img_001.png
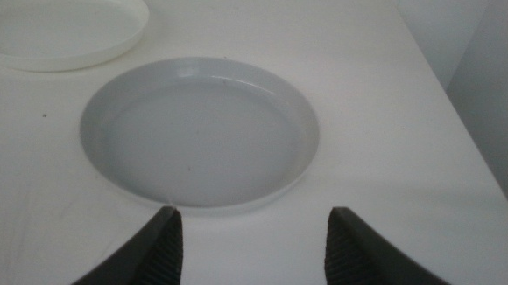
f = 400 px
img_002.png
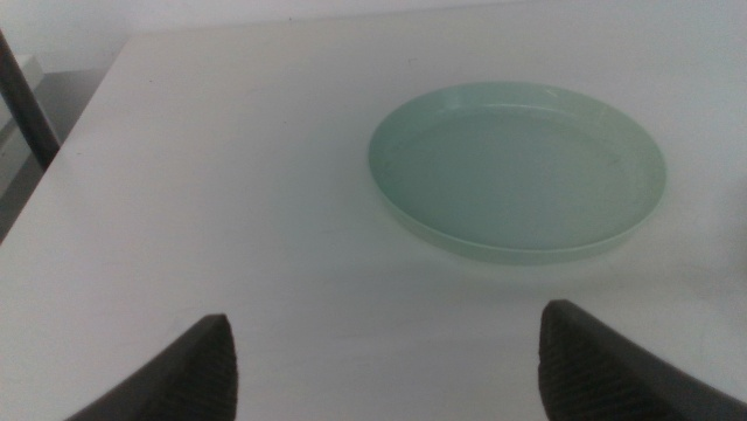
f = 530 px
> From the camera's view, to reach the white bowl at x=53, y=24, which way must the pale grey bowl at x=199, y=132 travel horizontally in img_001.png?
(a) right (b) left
(b) left
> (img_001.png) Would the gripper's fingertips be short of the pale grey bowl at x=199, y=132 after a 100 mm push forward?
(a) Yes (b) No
(a) Yes
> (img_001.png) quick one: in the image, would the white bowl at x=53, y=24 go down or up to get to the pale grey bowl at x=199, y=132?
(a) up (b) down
(b) down
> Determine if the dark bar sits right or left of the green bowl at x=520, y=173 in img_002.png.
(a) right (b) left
(b) left
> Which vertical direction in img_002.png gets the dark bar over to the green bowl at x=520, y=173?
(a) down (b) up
(a) down
